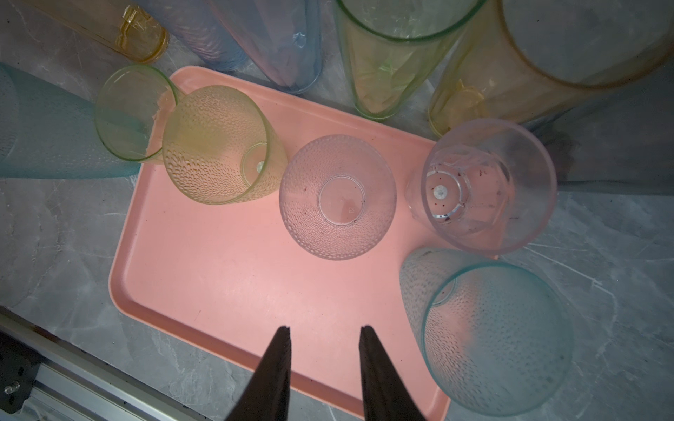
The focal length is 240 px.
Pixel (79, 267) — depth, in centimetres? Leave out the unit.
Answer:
28.3
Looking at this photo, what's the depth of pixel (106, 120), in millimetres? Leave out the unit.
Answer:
195
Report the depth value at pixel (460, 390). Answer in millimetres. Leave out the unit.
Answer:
138
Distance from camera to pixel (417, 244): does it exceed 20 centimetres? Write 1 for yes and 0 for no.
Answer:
1
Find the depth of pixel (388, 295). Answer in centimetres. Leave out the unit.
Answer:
24.8
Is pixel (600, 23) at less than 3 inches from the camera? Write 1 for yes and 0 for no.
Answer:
0
